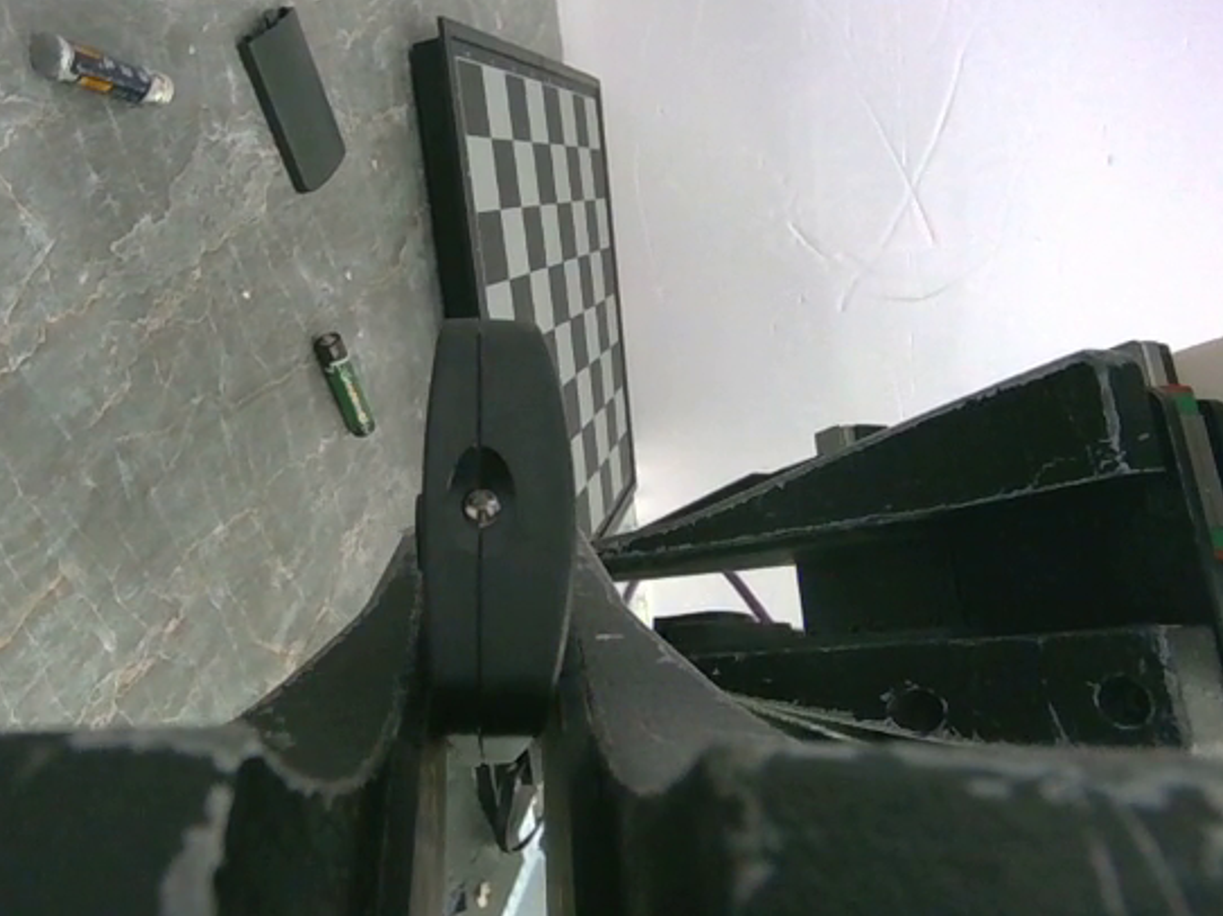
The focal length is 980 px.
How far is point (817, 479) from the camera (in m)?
0.19
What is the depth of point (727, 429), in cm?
79.0
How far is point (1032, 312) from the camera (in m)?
0.70
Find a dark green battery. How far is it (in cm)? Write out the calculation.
Pixel: (332, 357)
Edge pixels: (323, 334), (367, 434)
Size in the image = √((367 - 323)² + (434 - 334)²) = 109 px
Physical size ≈ 4.3 cm
Depth = focal length × physical size / size in the image = 980 × 4.3 / 109 = 38.7 cm
